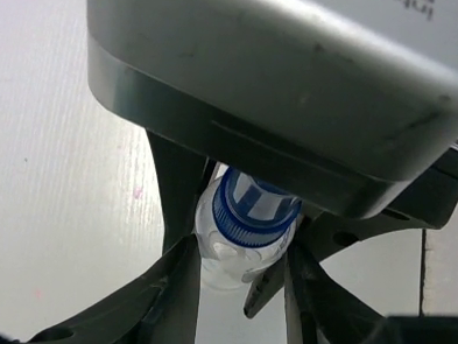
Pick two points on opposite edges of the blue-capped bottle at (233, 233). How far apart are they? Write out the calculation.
Physical span ≈ 3.0 cm
Endpoints: (196, 217), (281, 254)
Span in the image = √((281 - 196)² + (254 - 217)²) = 93 px
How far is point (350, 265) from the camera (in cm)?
40.7
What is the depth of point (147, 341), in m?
0.087
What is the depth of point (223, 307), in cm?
38.3
